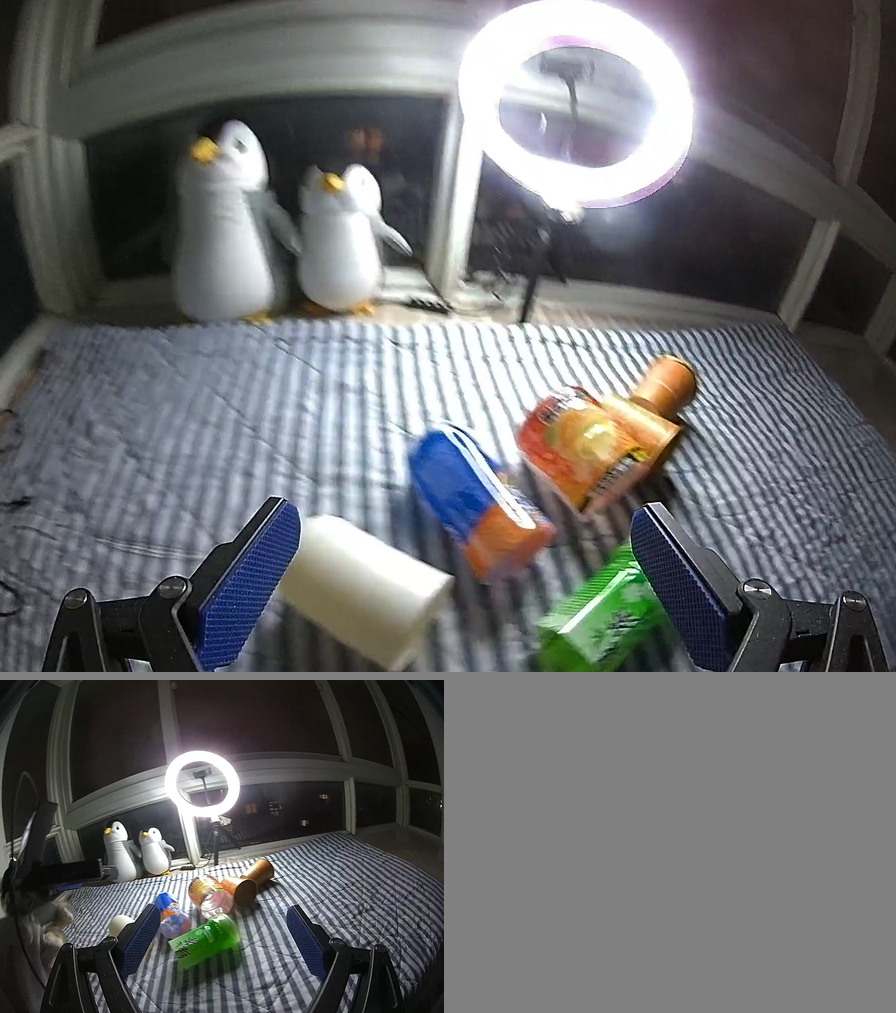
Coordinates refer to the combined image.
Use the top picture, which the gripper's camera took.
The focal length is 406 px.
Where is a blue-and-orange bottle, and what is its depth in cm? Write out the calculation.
Position in the image: (476, 505)
Edges: (444, 527), (498, 478)
Apparent size = sqrt((498 - 444)^2 + (527 - 478)^2) = 73 px
Physical size: about 5.5 cm
Distance from the camera = focal length * physical size / apparent size = 406 * 5.5 / 73 = 30.6 cm
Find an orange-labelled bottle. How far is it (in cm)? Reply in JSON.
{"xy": [586, 453], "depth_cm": 31.1}
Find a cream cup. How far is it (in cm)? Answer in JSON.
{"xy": [366, 597], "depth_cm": 20.3}
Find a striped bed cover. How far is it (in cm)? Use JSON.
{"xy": [171, 448], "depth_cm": 32.7}
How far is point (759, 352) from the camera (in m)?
0.597
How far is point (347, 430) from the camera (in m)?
0.388
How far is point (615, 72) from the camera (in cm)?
40.8
